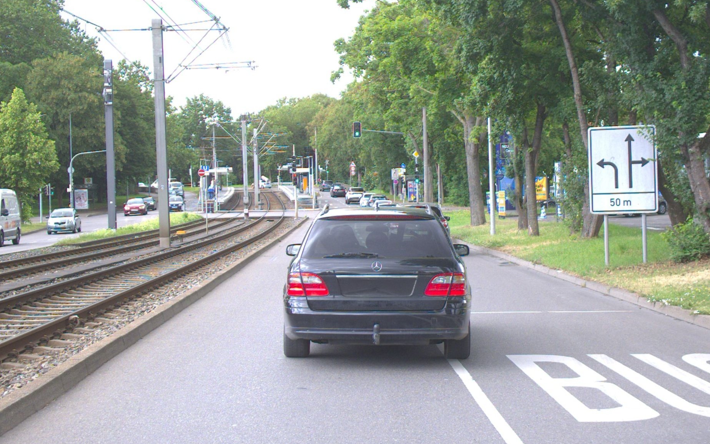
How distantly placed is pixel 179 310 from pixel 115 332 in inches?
92.9

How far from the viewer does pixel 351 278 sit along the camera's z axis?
11.5m

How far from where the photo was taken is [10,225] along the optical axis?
55947mm

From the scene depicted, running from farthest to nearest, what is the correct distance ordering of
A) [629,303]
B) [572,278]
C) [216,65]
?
[216,65] > [572,278] > [629,303]

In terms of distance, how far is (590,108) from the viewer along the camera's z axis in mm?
32885

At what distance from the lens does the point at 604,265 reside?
2538 cm

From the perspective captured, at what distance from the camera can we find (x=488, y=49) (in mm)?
33023

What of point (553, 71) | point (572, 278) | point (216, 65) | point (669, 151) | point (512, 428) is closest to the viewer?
point (512, 428)

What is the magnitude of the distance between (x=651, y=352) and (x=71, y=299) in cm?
1031

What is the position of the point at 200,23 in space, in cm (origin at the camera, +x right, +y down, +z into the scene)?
(-503, -641, 4274)

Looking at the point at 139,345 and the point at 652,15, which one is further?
the point at 652,15

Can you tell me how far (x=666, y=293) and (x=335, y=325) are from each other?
28.6 ft

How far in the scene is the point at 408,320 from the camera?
11.4 m

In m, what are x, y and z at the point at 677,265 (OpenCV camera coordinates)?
(5.76, 0.77, 23.53)

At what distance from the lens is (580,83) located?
3705 cm

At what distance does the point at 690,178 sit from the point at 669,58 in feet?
9.67

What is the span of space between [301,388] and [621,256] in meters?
16.8

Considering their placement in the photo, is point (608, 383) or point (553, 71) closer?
point (608, 383)

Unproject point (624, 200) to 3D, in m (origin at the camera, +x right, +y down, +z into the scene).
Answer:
(5.03, -0.40, 24.61)

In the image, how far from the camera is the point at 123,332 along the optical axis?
1442 centimetres

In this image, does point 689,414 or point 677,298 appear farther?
point 677,298

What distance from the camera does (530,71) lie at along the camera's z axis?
1354 inches

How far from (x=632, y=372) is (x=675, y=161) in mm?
13587
